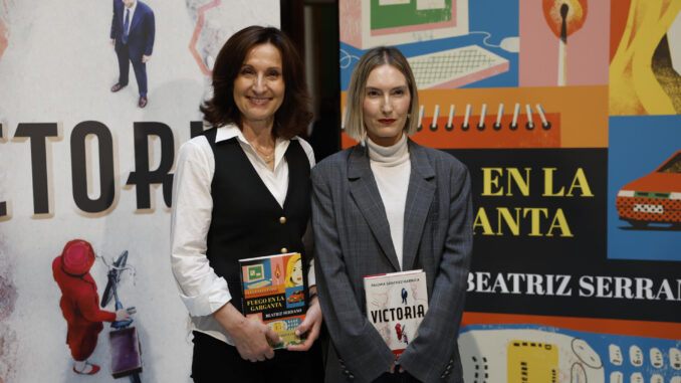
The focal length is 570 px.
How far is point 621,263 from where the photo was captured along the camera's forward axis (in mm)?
2436

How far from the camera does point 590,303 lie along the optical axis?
2.47 metres

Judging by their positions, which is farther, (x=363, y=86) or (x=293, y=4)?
(x=293, y=4)

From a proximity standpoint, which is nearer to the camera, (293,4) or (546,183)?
(546,183)

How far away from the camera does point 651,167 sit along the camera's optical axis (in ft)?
7.79

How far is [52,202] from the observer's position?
2.51 m

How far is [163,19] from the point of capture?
8.41 feet

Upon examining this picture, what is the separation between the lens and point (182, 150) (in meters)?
1.62

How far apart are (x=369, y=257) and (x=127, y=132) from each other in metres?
1.48

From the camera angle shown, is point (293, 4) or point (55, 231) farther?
point (293, 4)

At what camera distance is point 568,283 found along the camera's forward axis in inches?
98.1

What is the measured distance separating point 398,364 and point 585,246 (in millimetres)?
1284

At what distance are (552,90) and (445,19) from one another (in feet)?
1.85

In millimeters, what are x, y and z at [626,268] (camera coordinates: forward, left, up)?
(2432, -1216, -329)

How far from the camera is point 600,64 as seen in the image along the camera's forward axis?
94.9 inches

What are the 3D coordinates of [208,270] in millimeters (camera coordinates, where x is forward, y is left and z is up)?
(1578, 365, -219)

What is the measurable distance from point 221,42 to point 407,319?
63.6 inches

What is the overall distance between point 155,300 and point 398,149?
1.51 metres

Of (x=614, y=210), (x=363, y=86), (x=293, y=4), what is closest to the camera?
(x=363, y=86)

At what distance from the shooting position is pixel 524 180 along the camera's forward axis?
2521 mm

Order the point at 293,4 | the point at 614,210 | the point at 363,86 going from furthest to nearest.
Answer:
the point at 293,4, the point at 614,210, the point at 363,86

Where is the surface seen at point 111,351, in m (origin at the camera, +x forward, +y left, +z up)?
(2.57, 1.03, -0.72)

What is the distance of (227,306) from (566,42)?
1.82m
